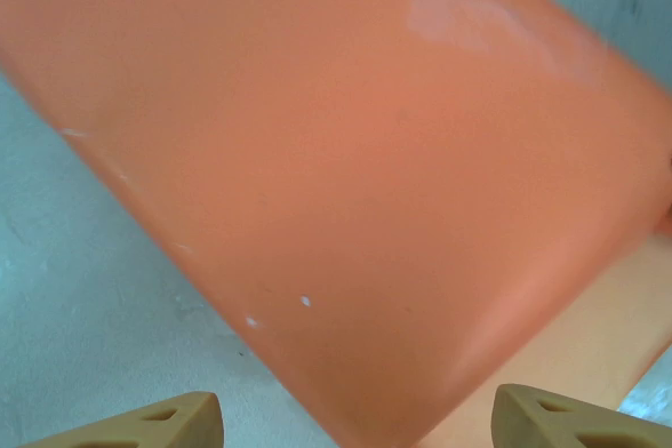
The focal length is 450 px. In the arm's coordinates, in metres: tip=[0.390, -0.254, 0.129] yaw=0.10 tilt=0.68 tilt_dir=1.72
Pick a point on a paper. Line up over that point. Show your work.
Paper: pixel (366, 200)
Spot straight below the gripper: (357, 390)
Gap right in the image ≈ 0.003 m
Gap up in the image ≈ 0.057 m
Image right, in the arm's axes = (cos(yaw), sin(yaw)) = (cos(0.10), sin(0.10)) = (0.995, 0.100)
Image up, in the arm's axes = (-sin(yaw), cos(yaw)) = (-0.100, 0.995)
Move = gap right × image right + gap up × image up = 0.003 × (0.995, 0.100) + 0.057 × (-0.100, 0.995) = (-0.003, 0.057) m
Target = tip + move = (0.390, -0.254) + (-0.003, 0.057) = (0.387, -0.197) m
Length of the move = √((-0.003)² + 0.057²) = 0.057 m
Already lined up (within 0.02 m)? 0.057 ≥ 0.02, so no
